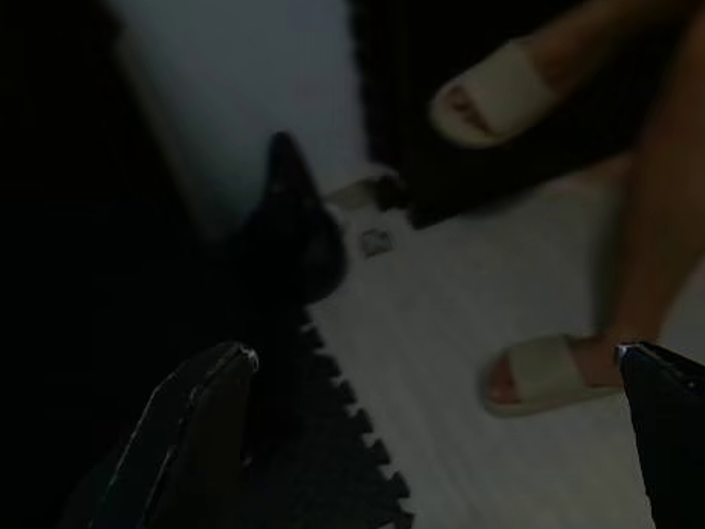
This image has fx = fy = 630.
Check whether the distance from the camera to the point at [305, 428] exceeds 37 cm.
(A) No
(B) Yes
B
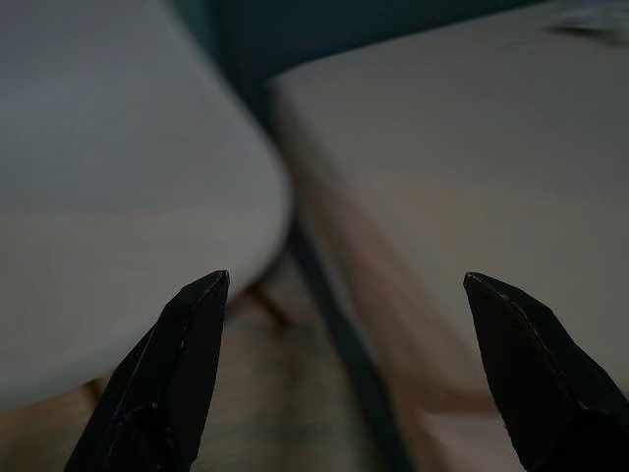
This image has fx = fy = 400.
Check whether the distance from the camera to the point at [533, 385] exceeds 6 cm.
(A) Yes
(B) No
A
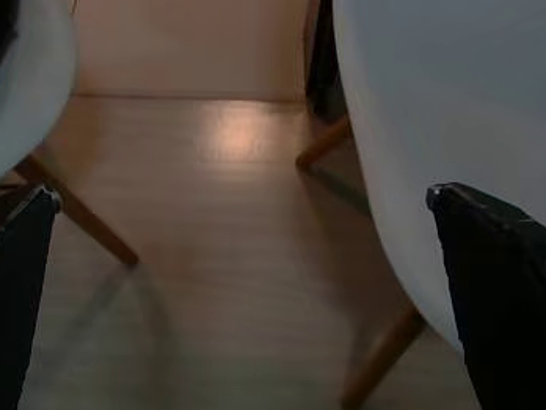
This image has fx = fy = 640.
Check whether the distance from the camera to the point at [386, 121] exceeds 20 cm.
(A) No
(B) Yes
B
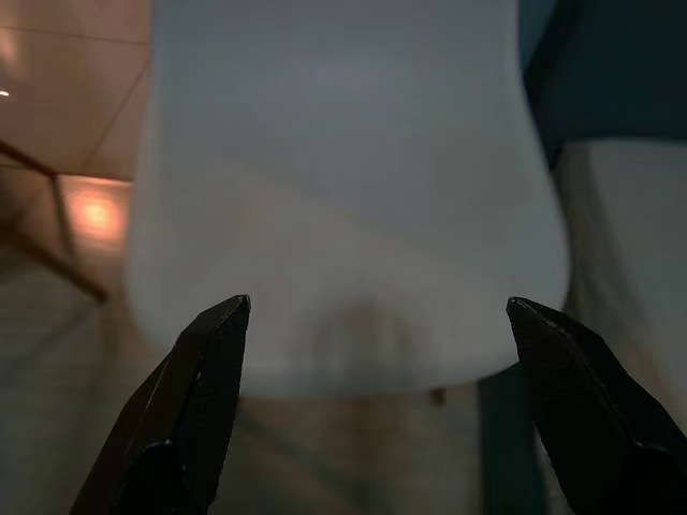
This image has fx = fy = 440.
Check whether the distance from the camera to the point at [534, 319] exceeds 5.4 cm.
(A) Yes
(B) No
A
